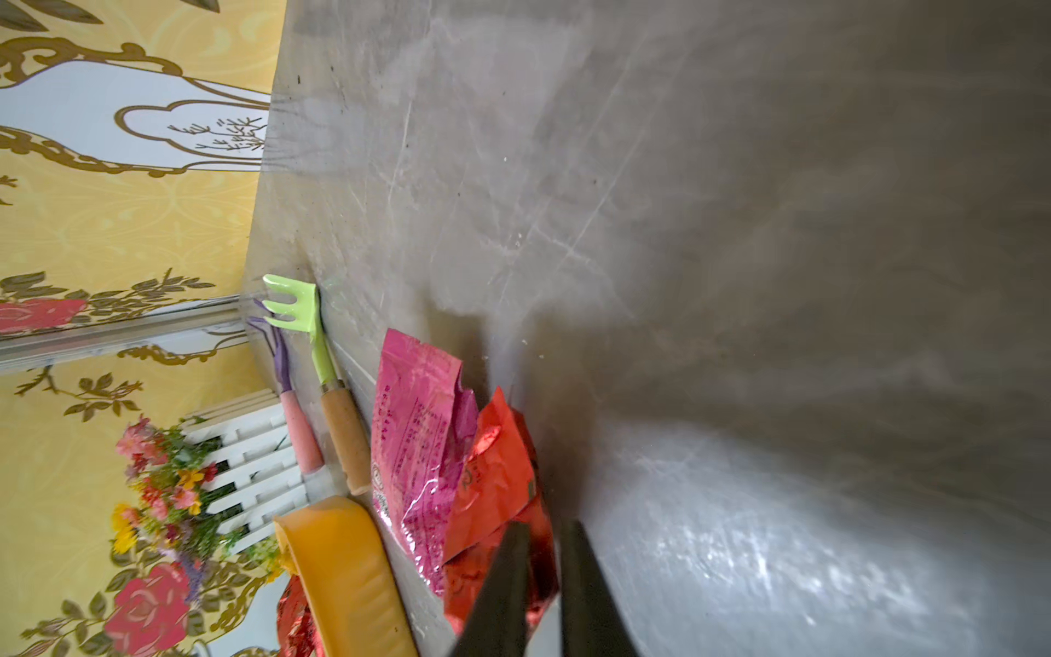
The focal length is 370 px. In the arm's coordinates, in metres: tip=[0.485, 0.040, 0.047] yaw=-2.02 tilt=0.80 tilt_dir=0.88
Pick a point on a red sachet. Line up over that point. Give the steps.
Red sachet: pixel (494, 472)
Spot straight below the gripper: (623, 467)
Error right in the image ≈ -0.024 m
Error up in the image ≈ 0.004 m
Image right, in the arm's axes = (cos(yaw), sin(yaw)) = (cos(-2.02), sin(-2.02)) = (-0.434, -0.901)
Image up, in the arm's axes = (-sin(yaw), cos(yaw)) = (0.901, -0.434)
Move = error right · image right + error up · image up = -0.024 · (-0.434, -0.901) + 0.004 · (0.901, -0.434) = (0.014, 0.020) m
Goal = tip + move = (0.485, 0.040) + (0.014, 0.020) = (0.499, 0.060) m
Distance to move = √(0.014² + 0.020²) = 0.024 m
Lined up already (within 0.02 m)? 0.024 ≥ 0.02, so no
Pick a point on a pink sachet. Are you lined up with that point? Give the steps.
Pink sachet: pixel (416, 431)
Spot straight below the gripper: (623, 467)
Error right in the image ≈ -0.083 m
Error up in the image ≈ -0.010 m, ignoring height (the point only appears above the landing spot because of the viewpoint)
Image right, in the arm's axes = (cos(yaw), sin(yaw)) = (cos(-2.02), sin(-2.02)) = (-0.434, -0.901)
Image up, in the arm's axes = (-sin(yaw), cos(yaw)) = (0.901, -0.434)
Move = error right · image right + error up · image up = -0.083 · (-0.434, -0.901) + (-0.010) · (0.901, -0.434) = (0.027, 0.079) m
Goal = tip + move = (0.485, 0.040) + (0.027, 0.079) = (0.512, 0.119) m
Distance to move = √(0.027² + 0.079²) = 0.083 m
Lined up (within 0.02 m)? 0.083 ≥ 0.02, so no
